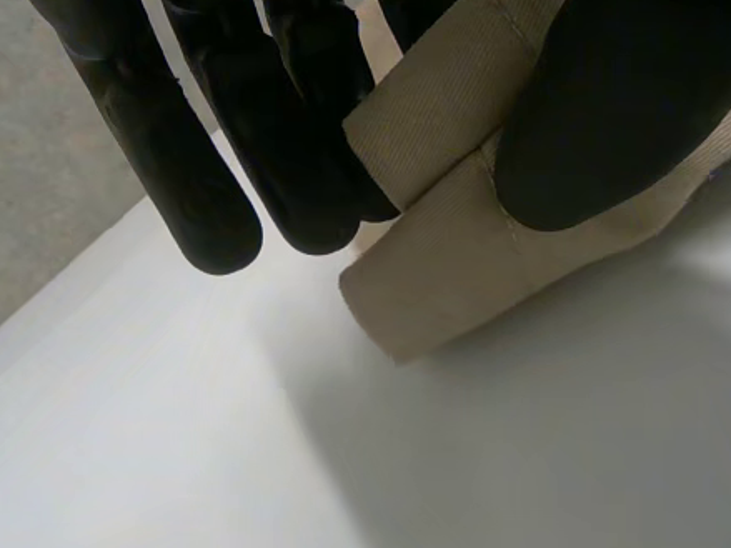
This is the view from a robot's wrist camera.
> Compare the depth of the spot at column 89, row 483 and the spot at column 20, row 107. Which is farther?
The spot at column 20, row 107, it's more distant.
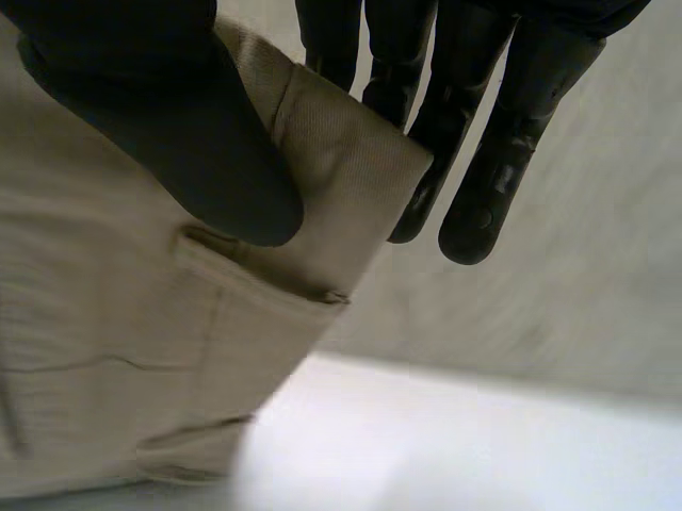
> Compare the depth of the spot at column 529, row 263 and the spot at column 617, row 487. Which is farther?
The spot at column 529, row 263, it's more distant.
